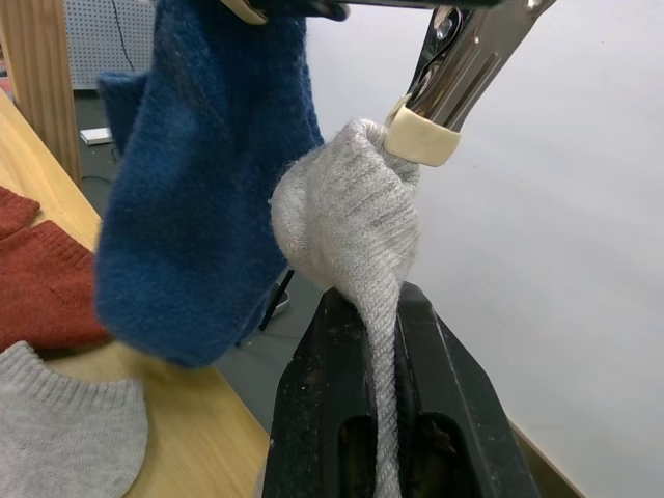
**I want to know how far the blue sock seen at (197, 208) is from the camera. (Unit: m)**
0.145m or so.

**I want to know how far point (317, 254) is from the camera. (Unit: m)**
0.079m or so.

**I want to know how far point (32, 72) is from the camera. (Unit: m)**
0.354m or so.

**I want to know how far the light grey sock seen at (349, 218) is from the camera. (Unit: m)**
0.073m or so.

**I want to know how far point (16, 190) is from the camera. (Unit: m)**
0.285m or so.

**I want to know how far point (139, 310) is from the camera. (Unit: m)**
0.153m or so.

